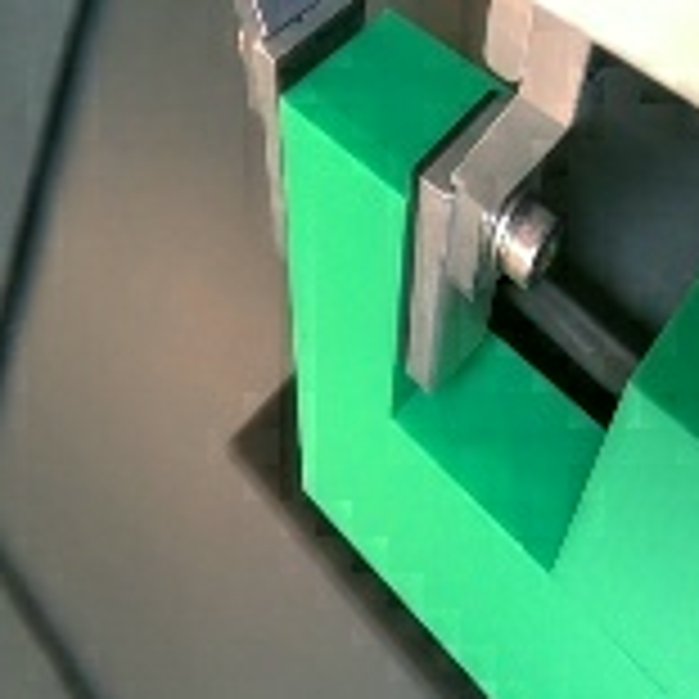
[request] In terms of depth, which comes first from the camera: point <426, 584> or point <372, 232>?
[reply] point <372, 232>
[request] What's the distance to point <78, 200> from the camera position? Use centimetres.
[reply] 29.5
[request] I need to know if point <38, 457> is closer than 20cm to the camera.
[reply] no
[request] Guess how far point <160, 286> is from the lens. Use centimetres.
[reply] 27.4
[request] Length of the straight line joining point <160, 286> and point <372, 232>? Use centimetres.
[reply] 16.8
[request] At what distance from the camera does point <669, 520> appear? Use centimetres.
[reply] 10.3
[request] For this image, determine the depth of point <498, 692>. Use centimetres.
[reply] 16.6
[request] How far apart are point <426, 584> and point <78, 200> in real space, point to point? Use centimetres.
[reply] 20.2
